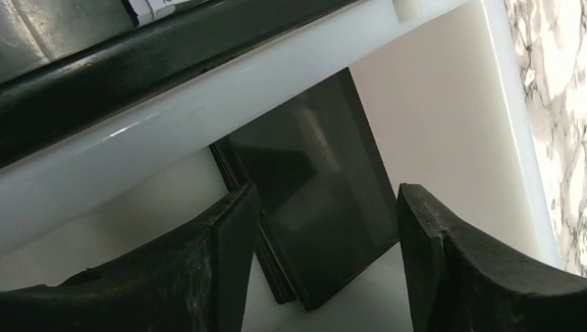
Is the surface at [134, 213] less than 8 cm out from the lens? (yes/no) no
Depth-wise, the surface at [482, 65] or the surface at [308, 162]: which comes first? Should be the surface at [482, 65].
For the surface at [44, 6] and the surface at [164, 192], which is farther from the camera? The surface at [164, 192] lies farther out.
Depth of the surface at [528, 175] from the viewer? 13.0 cm or so.
depth of the surface at [392, 109] The camera is 15.7 cm from the surface at [392, 109].
